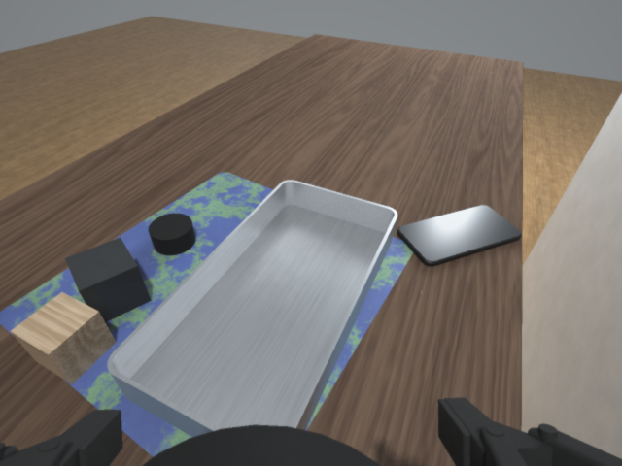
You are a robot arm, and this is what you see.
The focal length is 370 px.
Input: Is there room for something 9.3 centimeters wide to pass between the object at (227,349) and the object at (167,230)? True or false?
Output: false
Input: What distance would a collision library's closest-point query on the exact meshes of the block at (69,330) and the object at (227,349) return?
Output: 3.8 centimeters
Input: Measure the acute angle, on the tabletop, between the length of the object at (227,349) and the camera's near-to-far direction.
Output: 24°
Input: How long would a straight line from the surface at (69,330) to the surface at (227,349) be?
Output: 13.0 centimeters
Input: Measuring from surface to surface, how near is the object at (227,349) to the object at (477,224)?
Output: 1.1 centimeters
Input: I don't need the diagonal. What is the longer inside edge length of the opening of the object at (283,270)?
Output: 29.8 centimeters
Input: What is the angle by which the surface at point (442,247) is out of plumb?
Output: 90°
